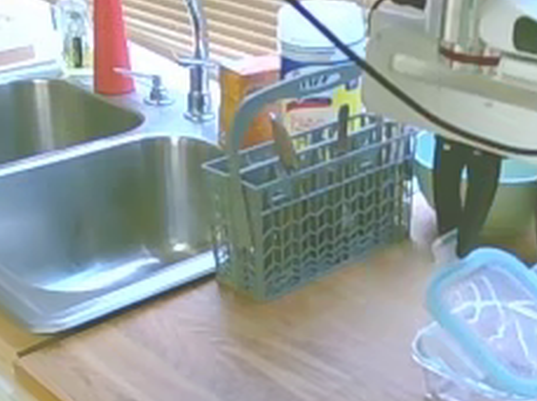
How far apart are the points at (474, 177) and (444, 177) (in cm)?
2.9
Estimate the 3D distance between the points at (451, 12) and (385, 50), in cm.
9.2
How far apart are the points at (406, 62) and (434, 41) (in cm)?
3.5
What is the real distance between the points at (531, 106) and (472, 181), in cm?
8.6
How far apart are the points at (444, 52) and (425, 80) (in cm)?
3.6
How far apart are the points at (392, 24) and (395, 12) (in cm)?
1.7
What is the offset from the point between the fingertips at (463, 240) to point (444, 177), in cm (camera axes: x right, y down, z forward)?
-1.8, -4.9, -2.6
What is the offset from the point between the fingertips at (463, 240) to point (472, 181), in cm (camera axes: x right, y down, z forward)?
0.3, -4.3, -4.3
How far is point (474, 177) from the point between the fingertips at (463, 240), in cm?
6.5
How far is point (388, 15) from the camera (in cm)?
70.7
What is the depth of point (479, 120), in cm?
67.0
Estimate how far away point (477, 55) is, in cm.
64.2
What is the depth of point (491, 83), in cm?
65.5
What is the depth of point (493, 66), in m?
0.64
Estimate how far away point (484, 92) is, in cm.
65.9
